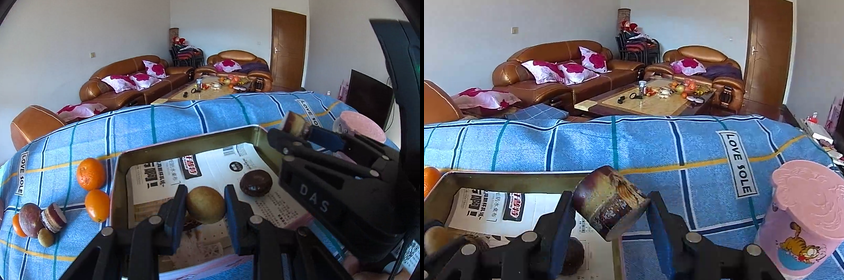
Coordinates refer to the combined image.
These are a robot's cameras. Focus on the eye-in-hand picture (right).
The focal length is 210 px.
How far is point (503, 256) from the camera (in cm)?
6.5
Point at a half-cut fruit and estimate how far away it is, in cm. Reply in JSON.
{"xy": [609, 203], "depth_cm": 10.1}
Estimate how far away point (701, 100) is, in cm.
158.7
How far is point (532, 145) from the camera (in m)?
0.252
